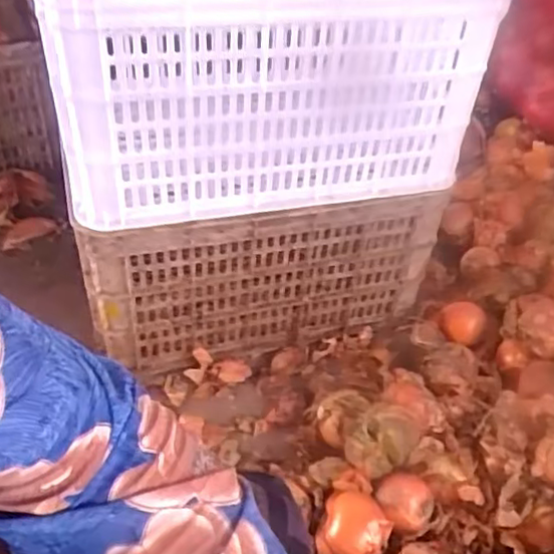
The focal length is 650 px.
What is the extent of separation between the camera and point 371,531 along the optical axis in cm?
72.0

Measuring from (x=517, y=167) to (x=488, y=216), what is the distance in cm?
22.4

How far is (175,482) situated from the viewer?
0.330m

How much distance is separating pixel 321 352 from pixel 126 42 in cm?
54.7

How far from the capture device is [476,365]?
93.6cm

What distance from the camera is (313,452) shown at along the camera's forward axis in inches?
34.42

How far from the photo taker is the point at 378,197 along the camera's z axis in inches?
32.94

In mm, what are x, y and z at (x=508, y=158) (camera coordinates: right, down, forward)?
(487, -250, 1334)

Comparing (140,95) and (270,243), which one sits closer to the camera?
(140,95)

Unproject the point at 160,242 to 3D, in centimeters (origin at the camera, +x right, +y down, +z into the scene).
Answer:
(-13.9, -4.2, 78.3)

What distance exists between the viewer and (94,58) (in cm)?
59.6

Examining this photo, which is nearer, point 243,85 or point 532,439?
point 243,85

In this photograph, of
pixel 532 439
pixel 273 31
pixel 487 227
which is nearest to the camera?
pixel 273 31

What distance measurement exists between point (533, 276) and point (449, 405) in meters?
0.343

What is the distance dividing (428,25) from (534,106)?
80.1cm

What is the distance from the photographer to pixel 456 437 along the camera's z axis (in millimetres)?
839

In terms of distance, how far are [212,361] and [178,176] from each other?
320mm

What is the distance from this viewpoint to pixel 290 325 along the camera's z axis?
990 millimetres

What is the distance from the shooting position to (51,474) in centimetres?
31.1

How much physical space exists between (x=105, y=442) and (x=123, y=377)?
0.035 meters

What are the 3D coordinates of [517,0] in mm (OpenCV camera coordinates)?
(530, -610, 1389)

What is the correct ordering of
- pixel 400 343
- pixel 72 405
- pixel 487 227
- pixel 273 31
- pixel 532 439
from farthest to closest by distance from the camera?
pixel 487 227 > pixel 400 343 > pixel 532 439 > pixel 273 31 > pixel 72 405

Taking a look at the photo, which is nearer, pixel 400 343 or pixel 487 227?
pixel 400 343
